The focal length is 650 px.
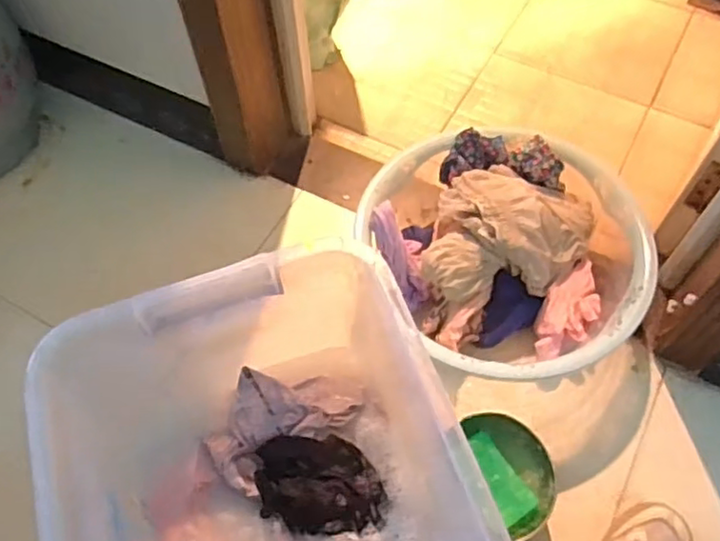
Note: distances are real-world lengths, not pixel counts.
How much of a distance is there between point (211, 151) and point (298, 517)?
62.8 centimetres

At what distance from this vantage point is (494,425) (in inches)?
30.85

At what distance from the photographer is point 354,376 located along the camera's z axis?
0.78 m

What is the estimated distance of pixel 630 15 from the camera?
1266 millimetres

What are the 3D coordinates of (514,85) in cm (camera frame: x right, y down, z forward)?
(27.8, -33.3, 116.0)

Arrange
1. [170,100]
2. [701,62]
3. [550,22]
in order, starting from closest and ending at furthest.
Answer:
[170,100], [701,62], [550,22]

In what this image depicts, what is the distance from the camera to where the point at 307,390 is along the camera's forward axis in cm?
74.7

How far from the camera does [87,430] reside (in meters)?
0.59

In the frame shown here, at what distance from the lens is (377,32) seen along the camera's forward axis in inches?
49.41

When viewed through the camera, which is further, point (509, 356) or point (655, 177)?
point (655, 177)

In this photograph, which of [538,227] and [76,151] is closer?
[538,227]

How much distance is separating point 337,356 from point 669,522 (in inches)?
16.90

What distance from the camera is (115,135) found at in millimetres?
1124

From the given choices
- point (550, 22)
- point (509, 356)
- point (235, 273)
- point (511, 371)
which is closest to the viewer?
point (235, 273)

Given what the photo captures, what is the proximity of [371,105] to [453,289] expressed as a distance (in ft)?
1.53

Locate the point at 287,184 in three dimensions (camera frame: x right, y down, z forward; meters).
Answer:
(-0.118, -0.140, 1.048)

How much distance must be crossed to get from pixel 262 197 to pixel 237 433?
0.44m

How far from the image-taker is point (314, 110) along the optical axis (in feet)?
3.65

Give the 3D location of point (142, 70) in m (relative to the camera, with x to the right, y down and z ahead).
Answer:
(-0.332, -0.306, 0.986)

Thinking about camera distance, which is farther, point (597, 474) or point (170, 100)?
point (170, 100)

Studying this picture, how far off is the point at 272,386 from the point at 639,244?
0.50 metres

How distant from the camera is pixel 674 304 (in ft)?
2.82

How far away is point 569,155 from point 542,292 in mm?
197
